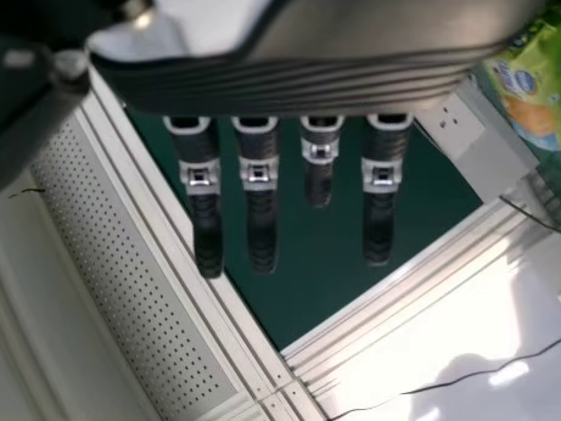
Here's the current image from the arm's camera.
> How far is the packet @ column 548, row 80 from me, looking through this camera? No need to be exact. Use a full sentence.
Looking through the camera, the packet @ column 548, row 80 is about 206 mm away.
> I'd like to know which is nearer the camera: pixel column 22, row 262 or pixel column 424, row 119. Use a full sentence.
Pixel column 22, row 262 and pixel column 424, row 119 differ in depth, and the closer of them is pixel column 424, row 119.
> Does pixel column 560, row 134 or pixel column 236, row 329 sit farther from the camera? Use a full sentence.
For pixel column 560, row 134 versus pixel column 236, row 329, the deeper object is pixel column 236, row 329.
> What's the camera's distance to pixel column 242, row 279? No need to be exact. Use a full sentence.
From the viewpoint of this photo, pixel column 242, row 279 is 885 mm away.
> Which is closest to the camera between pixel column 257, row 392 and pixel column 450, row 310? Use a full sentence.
Of pixel column 257, row 392 and pixel column 450, row 310, the shallower in depth is pixel column 450, row 310.
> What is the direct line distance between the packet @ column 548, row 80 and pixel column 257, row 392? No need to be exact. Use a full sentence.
Measured in 3D, the distance from the packet @ column 548, row 80 to pixel column 257, row 392 is 804 mm.
